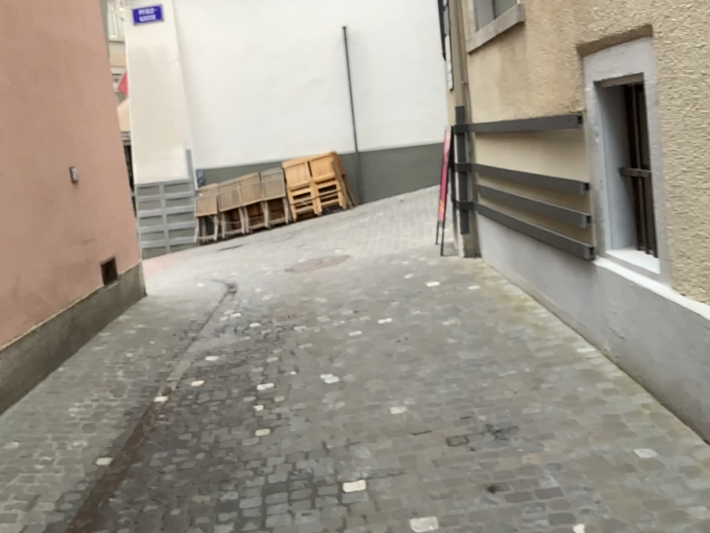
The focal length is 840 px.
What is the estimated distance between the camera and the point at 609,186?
439 centimetres

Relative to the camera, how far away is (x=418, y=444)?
3.80 meters

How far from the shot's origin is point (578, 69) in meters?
4.49

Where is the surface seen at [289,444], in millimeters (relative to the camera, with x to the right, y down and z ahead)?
(-313, 848, 4025)

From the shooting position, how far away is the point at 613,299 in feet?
13.8

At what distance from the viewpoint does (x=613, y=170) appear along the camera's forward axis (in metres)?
4.36

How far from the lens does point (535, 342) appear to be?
5.03 meters

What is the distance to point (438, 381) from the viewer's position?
4.60m

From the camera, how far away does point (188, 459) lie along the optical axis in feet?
13.1

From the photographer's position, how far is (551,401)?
4050mm
